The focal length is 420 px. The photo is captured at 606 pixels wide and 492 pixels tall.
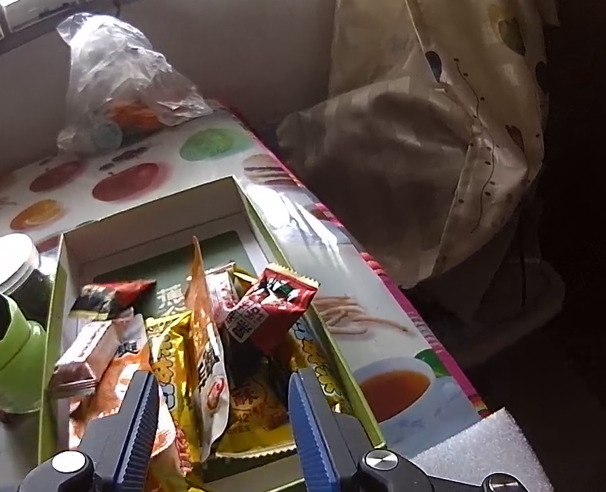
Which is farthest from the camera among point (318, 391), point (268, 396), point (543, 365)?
point (543, 365)

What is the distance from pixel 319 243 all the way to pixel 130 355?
6.05 inches

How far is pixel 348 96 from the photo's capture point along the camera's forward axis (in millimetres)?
633

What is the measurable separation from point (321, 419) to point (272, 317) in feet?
0.335

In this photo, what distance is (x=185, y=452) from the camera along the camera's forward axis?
0.531 ft

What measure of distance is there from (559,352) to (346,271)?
2.195 ft

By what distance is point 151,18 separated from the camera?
1.908 ft

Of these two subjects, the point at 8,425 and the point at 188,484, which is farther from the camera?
the point at 8,425

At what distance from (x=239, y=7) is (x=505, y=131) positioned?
46.4 centimetres

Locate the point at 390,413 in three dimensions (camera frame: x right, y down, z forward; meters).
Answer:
(0.045, 0.080, 0.190)

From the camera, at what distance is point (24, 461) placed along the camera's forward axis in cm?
17.6

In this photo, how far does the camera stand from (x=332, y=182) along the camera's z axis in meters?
0.661

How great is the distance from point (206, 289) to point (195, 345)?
0.098 feet

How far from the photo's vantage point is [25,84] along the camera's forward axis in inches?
21.32

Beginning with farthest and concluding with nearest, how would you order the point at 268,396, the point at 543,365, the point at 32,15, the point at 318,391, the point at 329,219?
the point at 543,365 → the point at 32,15 → the point at 329,219 → the point at 268,396 → the point at 318,391

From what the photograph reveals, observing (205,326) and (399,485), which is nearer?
(399,485)

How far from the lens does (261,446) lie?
0.547ft

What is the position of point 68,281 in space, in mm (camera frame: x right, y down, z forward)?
(-171, 25, 271)

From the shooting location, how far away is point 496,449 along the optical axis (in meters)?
0.156

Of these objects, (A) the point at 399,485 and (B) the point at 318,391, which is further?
(B) the point at 318,391

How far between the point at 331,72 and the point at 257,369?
2.053 feet

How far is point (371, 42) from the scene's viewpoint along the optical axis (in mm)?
657

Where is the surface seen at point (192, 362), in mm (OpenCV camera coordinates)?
(-57, 61, 207)
